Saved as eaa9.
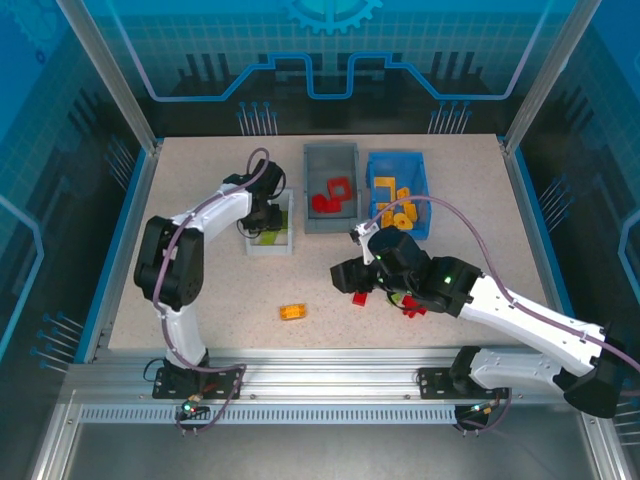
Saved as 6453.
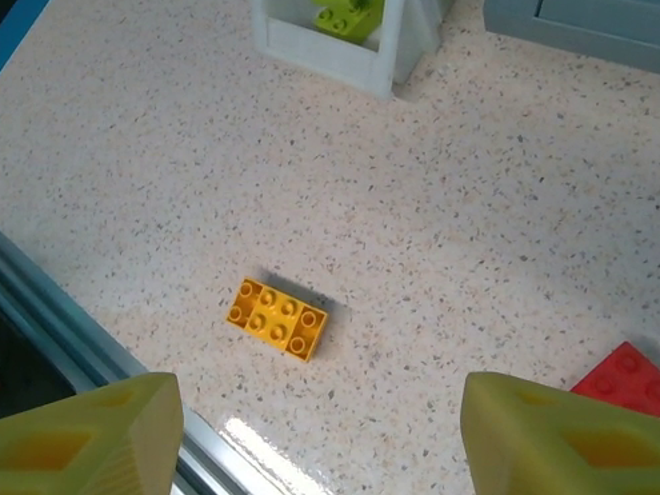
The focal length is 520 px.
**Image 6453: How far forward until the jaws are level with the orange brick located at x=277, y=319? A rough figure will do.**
Estimated 19 centimeters.

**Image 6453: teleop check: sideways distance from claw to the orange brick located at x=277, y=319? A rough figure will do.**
2 centimeters left.

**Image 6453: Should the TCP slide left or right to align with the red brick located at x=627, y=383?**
The red brick located at x=627, y=383? right.

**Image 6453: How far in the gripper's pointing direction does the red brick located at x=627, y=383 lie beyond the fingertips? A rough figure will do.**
Approx. 11 centimeters.

